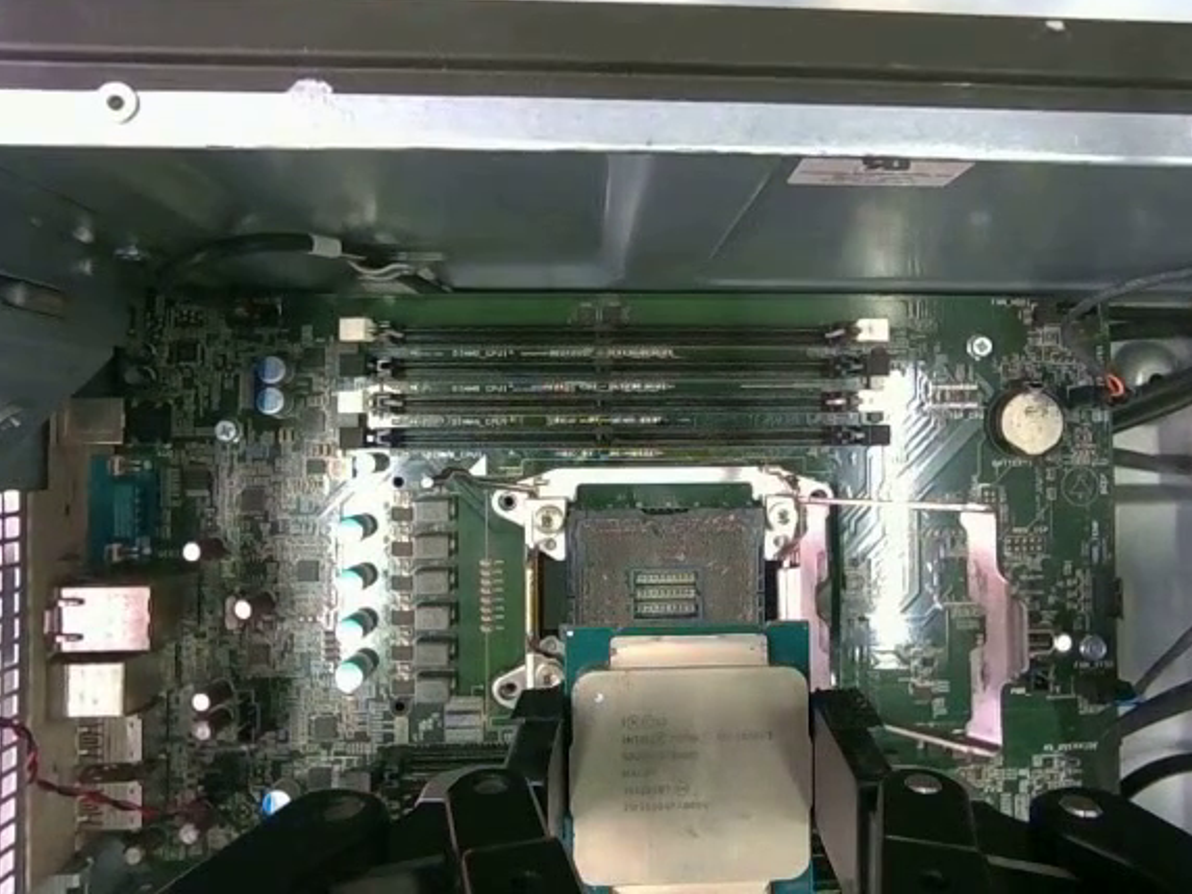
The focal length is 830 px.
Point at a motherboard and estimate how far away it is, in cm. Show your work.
Position in the image: (365, 503)
Edges: (62, 593), (1111, 541)
Size in pixels = √((1111 − 62)² + (593 − 541)²) = 1050 px
Real size ≈ 30.4 cm
Depth = focal length × real size ÷ size in pixels = 830 × 30.4 ÷ 1050 = 24.0 cm
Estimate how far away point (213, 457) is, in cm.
24.4
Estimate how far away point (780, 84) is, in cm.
10.4
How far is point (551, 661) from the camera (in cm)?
24.2
